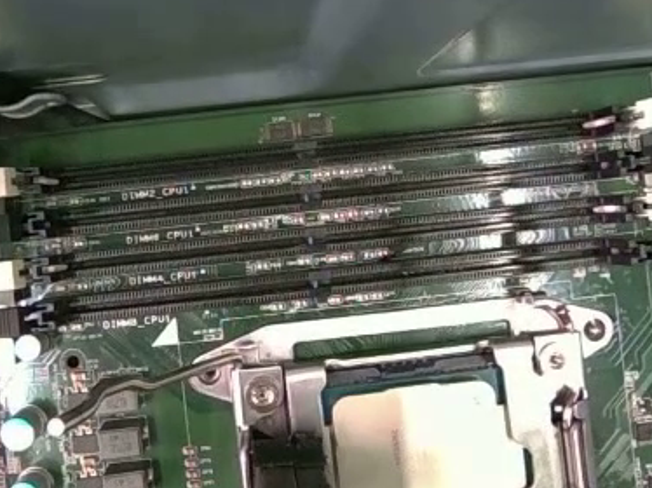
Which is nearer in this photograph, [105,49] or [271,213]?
[105,49]

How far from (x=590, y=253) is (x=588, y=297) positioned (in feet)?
0.036

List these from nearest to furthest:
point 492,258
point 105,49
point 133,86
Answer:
point 105,49 < point 133,86 < point 492,258

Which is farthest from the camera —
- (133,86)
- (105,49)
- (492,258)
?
(492,258)

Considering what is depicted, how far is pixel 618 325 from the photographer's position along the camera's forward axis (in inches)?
7.04

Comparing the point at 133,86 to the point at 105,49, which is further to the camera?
the point at 133,86

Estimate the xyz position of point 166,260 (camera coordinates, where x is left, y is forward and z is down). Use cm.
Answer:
(3.8, 16.3, 0.4)

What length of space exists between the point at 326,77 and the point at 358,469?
0.295 ft

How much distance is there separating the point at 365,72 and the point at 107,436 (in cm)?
10.1

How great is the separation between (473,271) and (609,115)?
0.048 meters

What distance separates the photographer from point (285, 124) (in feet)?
0.542

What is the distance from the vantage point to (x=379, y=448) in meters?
0.164

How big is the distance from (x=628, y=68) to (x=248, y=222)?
101 mm

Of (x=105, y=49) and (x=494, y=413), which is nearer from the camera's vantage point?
(x=105, y=49)

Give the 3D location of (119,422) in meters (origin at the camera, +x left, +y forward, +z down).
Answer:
(0.048, 0.160, 0.042)

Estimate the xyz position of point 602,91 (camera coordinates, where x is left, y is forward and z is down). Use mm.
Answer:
(-67, 175, -37)

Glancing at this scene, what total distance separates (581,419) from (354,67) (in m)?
0.098

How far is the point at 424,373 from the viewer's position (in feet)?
0.550

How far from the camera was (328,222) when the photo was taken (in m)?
0.167

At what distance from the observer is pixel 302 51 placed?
133 mm

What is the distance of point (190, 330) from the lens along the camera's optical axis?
0.165 meters

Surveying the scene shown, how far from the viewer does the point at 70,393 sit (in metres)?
0.162

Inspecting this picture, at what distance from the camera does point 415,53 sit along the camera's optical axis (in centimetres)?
14.3
